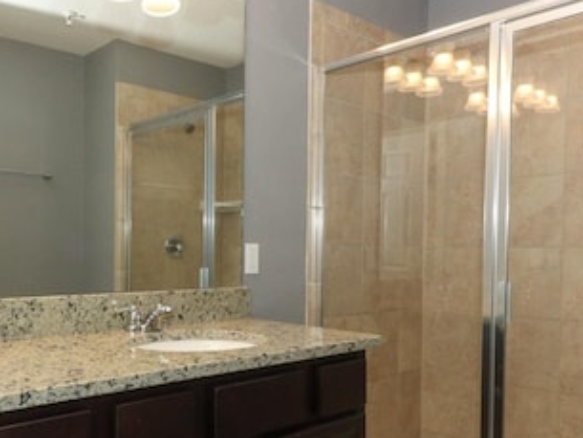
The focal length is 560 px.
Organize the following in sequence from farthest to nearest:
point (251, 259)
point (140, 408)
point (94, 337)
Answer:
1. point (251, 259)
2. point (94, 337)
3. point (140, 408)

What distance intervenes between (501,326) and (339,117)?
41.8 inches

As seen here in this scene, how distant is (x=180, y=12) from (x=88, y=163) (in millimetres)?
668

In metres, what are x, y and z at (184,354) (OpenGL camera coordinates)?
(-0.26, -0.33, -1.34)

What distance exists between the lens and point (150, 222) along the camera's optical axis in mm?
1871

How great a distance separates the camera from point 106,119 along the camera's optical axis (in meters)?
1.74

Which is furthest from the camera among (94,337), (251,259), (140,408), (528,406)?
(528,406)

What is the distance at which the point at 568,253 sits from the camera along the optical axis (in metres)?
2.63

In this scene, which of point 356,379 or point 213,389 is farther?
point 356,379

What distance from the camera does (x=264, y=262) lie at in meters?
2.20

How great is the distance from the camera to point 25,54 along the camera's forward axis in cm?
156

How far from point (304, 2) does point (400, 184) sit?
94cm

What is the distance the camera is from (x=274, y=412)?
140cm

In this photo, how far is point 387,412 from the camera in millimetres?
2785

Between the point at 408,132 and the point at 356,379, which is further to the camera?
the point at 408,132

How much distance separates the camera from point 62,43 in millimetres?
1644

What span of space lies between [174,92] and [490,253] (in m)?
1.27

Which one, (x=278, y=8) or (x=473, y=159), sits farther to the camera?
(x=473, y=159)

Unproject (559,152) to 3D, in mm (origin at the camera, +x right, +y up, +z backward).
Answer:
(1074, 260, -2660)

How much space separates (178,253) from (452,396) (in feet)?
5.38

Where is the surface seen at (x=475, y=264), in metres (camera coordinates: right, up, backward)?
(0.80, -0.22, -2.77)

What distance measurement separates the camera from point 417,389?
2944 millimetres

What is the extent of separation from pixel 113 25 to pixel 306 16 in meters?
0.93
